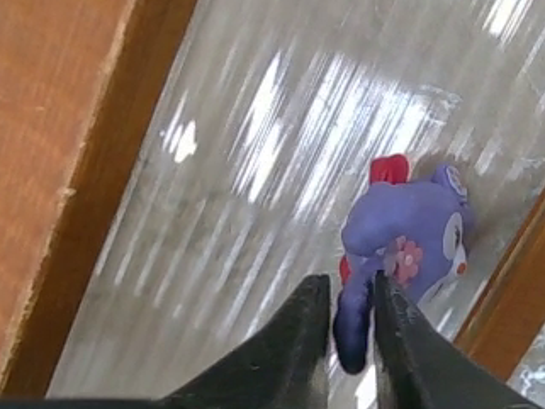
1. Check the distance from my fingertips to the purple bunny toy @ column 403, row 231. (Unit: centimeters) Round it.
2
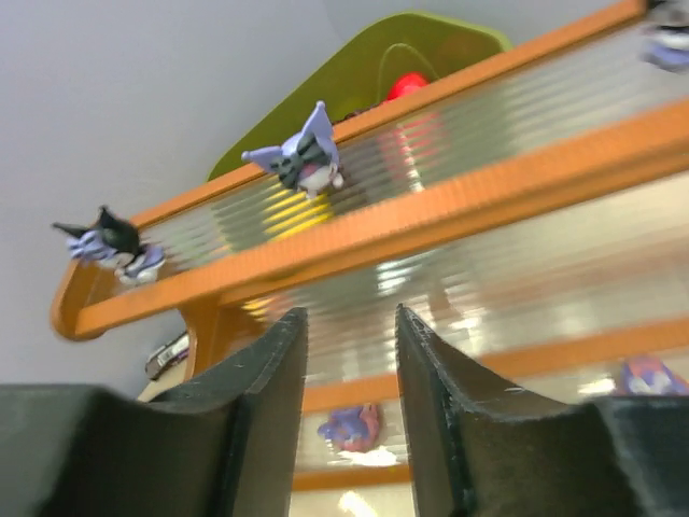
2. Check the distance from my fingertips to the small lavender plastic figurine @ column 111, row 245. (Unit: centimeters) Round it.
19
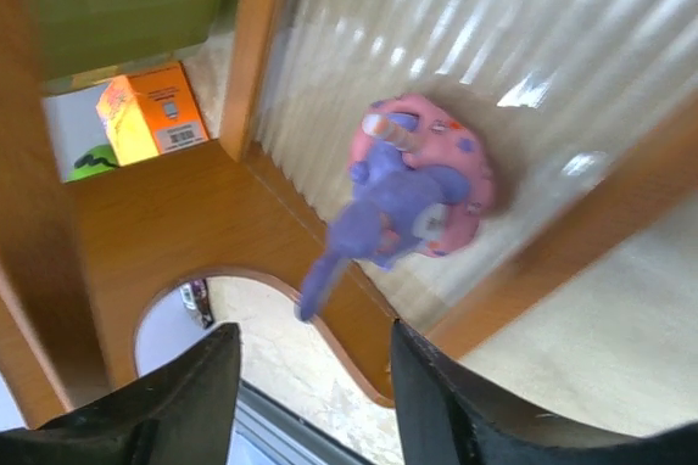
3. Check the distance from my fingertips to the purple-and-pink toy @ column 420, row 173. (Unit: centimeters) Round it.
6
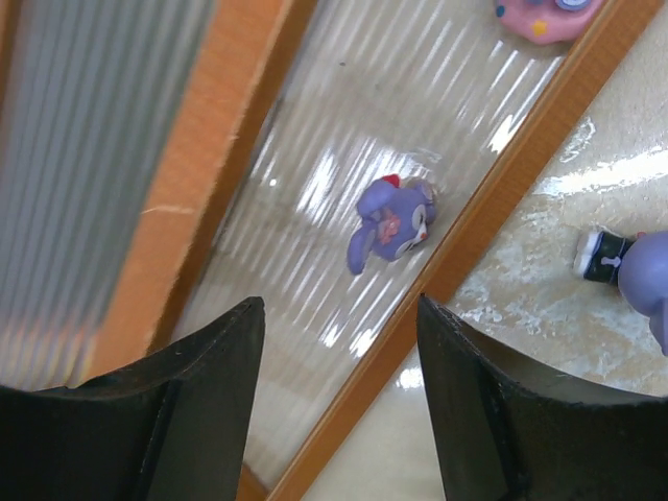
4. Check the distance from my fingertips to the purple bunny toy @ column 395, row 213. (Unit: centimeters) Round it.
6
